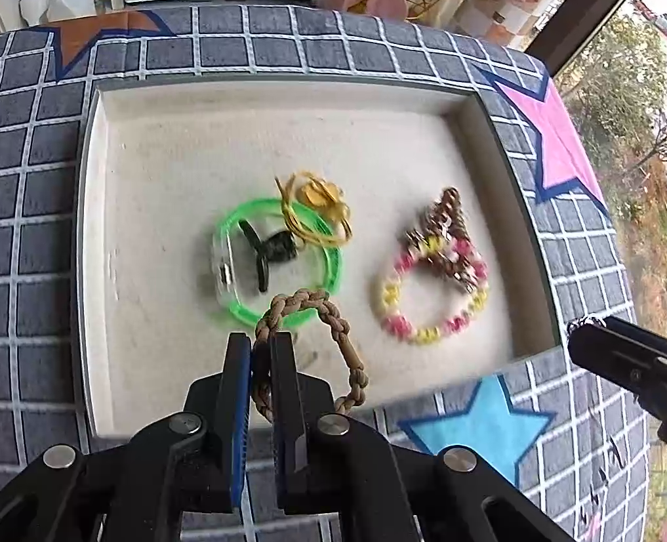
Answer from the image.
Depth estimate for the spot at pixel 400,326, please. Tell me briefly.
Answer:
About 25.0 centimetres.
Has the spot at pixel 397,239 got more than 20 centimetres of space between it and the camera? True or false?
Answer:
true
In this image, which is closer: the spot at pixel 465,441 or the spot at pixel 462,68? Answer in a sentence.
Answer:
The spot at pixel 465,441 is closer.
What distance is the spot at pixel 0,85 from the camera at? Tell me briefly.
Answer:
Looks like 21.9 centimetres.
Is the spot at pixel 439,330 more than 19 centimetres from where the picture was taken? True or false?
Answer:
true
